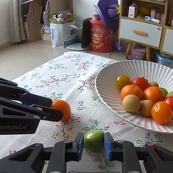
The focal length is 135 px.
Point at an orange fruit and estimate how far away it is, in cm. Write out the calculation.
Pixel: (64, 108)
Endpoints: (55, 100), (69, 118)
Size in the image = √((69 − 55)² + (118 − 100)²) = 23 px
Real size ≈ 3.5 cm
Depth = focal length × real size ÷ size in the image = 135 × 3.5 ÷ 23 = 20.5 cm
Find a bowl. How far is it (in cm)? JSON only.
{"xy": [104, 93], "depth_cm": 20.9}
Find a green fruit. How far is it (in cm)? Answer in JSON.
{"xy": [94, 140], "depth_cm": 16.3}
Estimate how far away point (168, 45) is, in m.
0.86
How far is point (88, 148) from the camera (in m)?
0.17
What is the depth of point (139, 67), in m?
0.29
